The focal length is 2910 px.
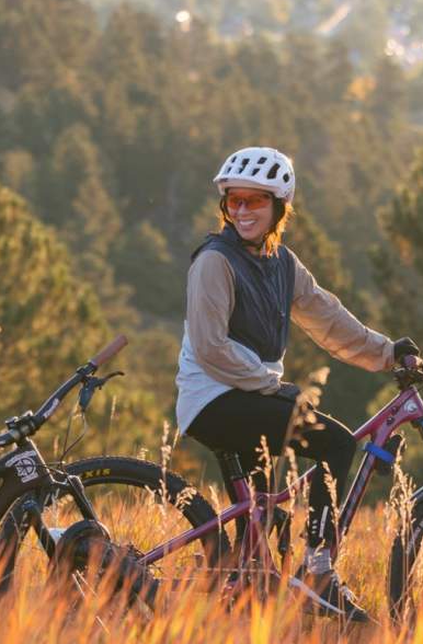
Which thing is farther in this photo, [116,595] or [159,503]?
[159,503]

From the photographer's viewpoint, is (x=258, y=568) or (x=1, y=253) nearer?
(x=258, y=568)

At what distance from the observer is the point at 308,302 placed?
1128 centimetres

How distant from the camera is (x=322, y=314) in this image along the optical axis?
37.2 feet

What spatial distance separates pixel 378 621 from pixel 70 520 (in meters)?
1.31

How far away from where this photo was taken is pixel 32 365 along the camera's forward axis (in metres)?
56.3

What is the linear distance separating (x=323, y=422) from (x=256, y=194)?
876 millimetres

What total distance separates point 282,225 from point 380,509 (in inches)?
217

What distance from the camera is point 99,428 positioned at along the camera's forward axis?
5792 centimetres

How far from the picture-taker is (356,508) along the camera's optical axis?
10907 millimetres

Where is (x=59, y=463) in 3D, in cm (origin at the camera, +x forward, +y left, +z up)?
(1002, 52, -49)

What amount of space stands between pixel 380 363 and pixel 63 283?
48.3 meters

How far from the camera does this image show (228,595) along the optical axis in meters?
9.74

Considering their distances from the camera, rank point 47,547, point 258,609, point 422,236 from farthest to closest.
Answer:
point 422,236 → point 47,547 → point 258,609

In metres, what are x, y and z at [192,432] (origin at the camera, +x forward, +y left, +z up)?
(10.56, 0.07, -0.40)

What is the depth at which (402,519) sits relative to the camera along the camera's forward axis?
33.3 feet

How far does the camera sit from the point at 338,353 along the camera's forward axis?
11.5 meters

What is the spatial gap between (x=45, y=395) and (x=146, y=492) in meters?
46.5

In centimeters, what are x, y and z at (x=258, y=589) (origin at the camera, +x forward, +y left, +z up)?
(931, -15, -85)

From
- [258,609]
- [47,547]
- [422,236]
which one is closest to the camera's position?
[258,609]

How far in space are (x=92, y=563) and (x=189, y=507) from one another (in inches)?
79.7

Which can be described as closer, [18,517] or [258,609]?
[258,609]

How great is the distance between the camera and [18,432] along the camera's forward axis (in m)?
9.80
